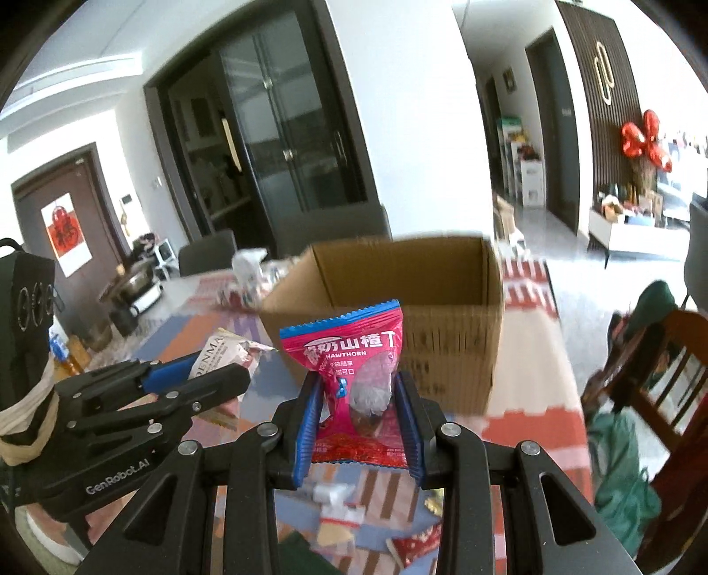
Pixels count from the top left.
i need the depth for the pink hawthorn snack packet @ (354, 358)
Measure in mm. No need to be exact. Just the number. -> 112
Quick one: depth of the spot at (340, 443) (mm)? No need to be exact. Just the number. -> 103
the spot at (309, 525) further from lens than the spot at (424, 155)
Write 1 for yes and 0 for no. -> 0
